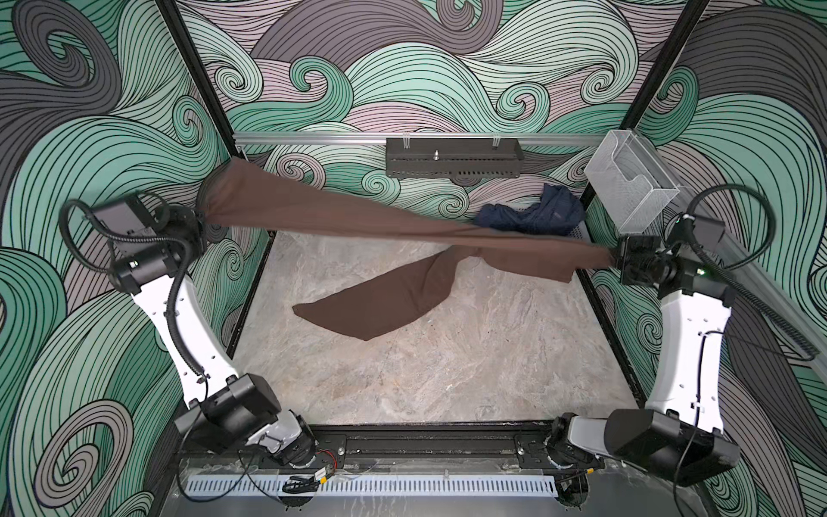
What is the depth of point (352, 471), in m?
0.738
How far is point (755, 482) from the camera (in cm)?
61.8
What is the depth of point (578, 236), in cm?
112.9
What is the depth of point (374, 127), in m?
0.984
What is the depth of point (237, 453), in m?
0.761
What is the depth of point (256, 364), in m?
0.899
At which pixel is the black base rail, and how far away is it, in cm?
(334, 440), 75.7 cm
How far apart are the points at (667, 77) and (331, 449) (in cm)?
127.9
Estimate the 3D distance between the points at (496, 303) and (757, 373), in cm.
57.6
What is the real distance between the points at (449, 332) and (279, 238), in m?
0.744
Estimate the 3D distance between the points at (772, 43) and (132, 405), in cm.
144.2
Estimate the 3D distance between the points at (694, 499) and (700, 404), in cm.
53.7
